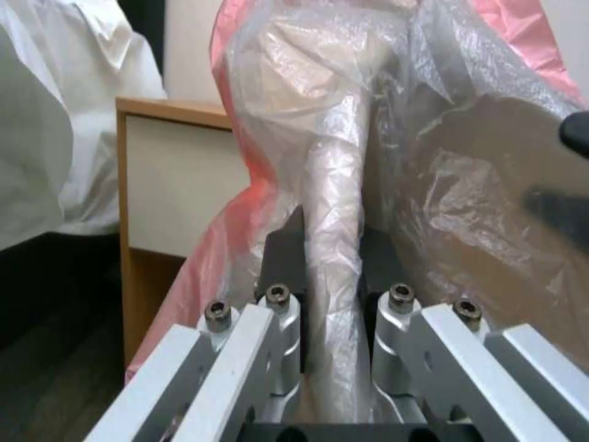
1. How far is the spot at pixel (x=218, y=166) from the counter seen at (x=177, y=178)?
61 mm
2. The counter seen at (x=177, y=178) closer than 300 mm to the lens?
nope
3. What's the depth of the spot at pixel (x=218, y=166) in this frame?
412 mm
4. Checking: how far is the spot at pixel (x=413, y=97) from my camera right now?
132 mm
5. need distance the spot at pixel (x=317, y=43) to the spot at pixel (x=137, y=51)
620 mm
